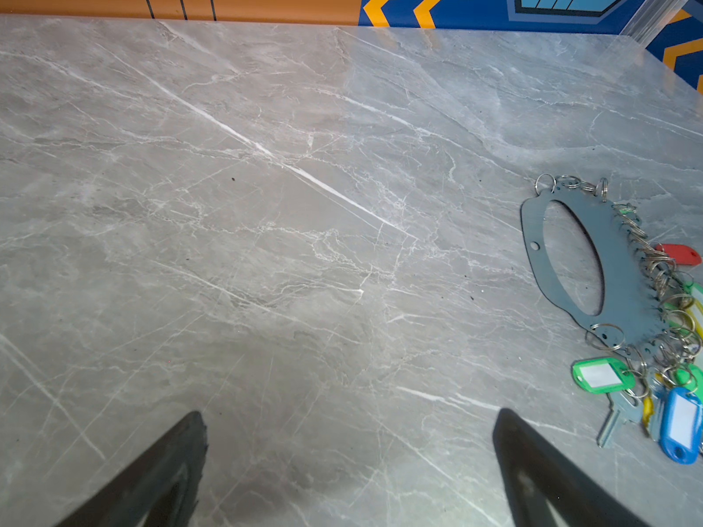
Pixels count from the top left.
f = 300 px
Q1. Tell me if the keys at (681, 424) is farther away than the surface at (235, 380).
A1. Yes.

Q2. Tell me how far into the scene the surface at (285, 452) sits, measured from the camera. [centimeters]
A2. Roughly 16.9 cm from the viewpoint.

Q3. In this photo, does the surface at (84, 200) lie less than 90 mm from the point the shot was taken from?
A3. No.

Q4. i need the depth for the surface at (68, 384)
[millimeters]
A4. 166 mm or so.

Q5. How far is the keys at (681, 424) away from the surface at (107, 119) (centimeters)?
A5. It's about 49.9 cm.

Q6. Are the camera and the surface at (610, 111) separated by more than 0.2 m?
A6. Yes.

